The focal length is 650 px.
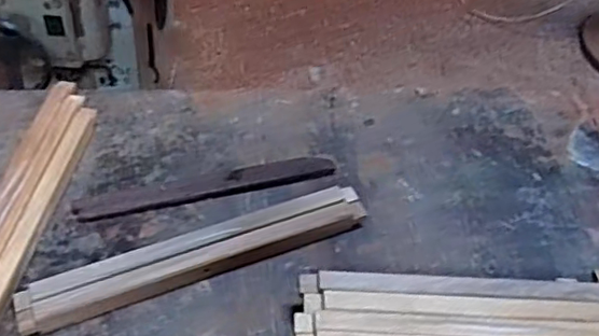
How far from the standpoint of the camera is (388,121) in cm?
82.4

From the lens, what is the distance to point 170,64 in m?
1.834

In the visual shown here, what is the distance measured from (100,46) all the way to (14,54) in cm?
20.0

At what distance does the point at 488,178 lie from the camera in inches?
30.81

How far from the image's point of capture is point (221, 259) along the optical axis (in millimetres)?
639

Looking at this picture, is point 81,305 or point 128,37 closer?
point 81,305

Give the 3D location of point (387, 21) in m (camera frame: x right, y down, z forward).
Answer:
(0.288, -0.490, 2.200)

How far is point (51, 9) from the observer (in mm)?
1223

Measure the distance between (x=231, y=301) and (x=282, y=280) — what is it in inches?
2.29

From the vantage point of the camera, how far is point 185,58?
187.7 centimetres

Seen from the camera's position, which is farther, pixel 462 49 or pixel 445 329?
pixel 462 49

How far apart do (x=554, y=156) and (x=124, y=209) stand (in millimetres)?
509

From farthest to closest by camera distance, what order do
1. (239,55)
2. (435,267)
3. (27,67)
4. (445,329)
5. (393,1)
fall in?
(393,1), (239,55), (27,67), (435,267), (445,329)

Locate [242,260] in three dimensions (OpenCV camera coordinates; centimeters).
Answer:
(-5.8, 9.3, 65.2)

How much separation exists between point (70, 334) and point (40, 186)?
173 millimetres

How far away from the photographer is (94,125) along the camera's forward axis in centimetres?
76.8

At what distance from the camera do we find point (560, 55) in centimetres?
210.2

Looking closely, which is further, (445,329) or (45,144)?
(45,144)

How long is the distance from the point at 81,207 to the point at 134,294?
0.458 feet

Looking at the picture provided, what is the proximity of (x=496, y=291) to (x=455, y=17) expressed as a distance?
1.704 m

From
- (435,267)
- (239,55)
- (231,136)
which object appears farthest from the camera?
(239,55)

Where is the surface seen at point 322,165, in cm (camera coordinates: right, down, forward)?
(2.6, -0.3, 76.5)

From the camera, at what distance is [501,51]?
2030mm
